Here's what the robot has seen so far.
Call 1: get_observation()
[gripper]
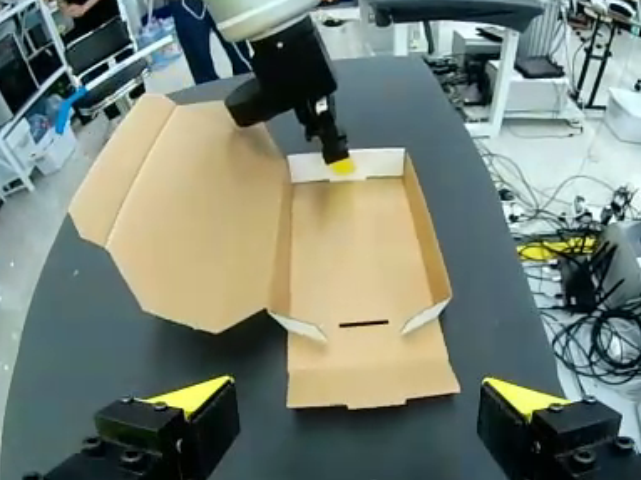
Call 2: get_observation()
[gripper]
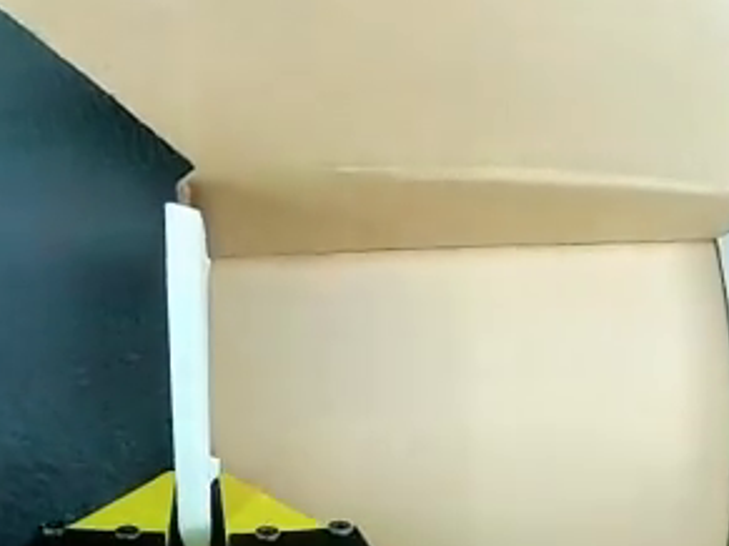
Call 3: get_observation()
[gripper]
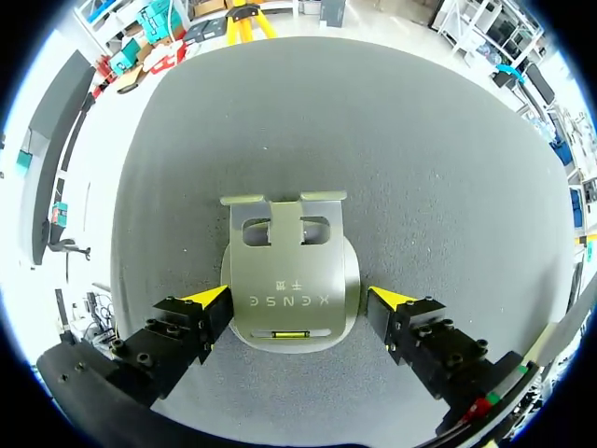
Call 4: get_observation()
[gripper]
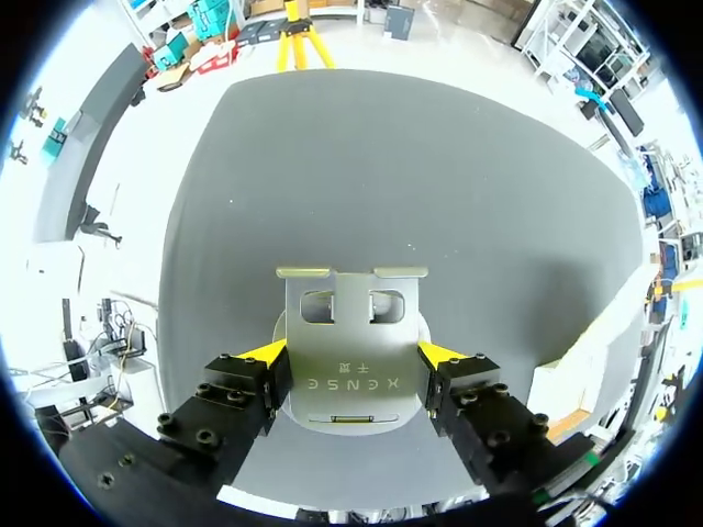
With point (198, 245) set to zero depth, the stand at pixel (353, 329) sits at -144 mm.
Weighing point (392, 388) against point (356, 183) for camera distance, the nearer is point (392, 388).
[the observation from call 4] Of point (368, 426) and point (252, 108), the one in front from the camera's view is point (368, 426).
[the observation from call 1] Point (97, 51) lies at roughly 1308 mm from the camera.
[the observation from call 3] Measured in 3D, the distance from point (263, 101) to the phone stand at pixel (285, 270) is 123 mm.
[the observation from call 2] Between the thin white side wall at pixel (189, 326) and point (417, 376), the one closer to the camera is the thin white side wall at pixel (189, 326).
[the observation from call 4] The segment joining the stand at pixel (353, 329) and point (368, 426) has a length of 56 mm.
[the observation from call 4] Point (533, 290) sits 241 mm from the camera.
